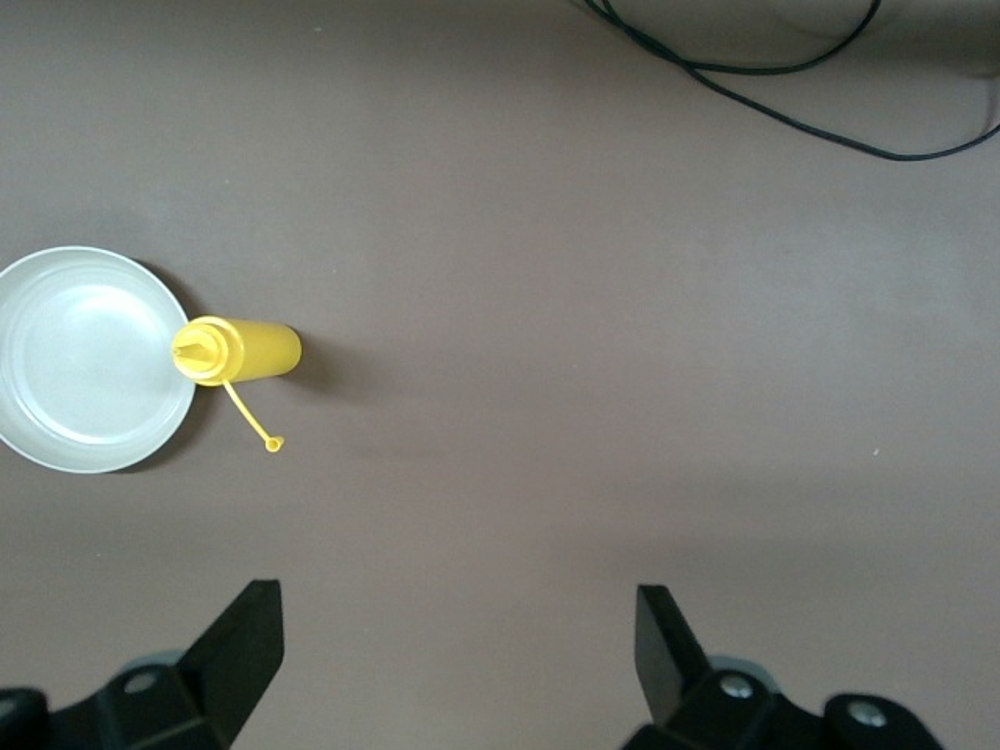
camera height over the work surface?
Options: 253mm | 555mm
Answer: 555mm
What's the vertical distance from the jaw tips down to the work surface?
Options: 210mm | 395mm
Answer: 395mm
